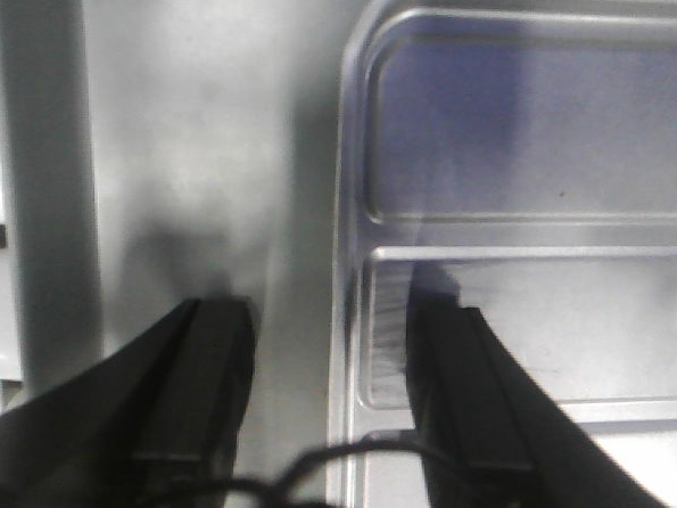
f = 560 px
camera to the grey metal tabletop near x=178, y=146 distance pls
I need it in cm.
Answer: Roughly 11.4 cm.
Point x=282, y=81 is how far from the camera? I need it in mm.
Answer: 111 mm, roughly.
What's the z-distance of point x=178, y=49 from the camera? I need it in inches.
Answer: 4.2 in, roughly.
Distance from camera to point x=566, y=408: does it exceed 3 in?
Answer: Yes.
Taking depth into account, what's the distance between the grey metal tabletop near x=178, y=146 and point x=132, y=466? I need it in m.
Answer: Around 0.063 m.
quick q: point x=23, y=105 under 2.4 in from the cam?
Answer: No.
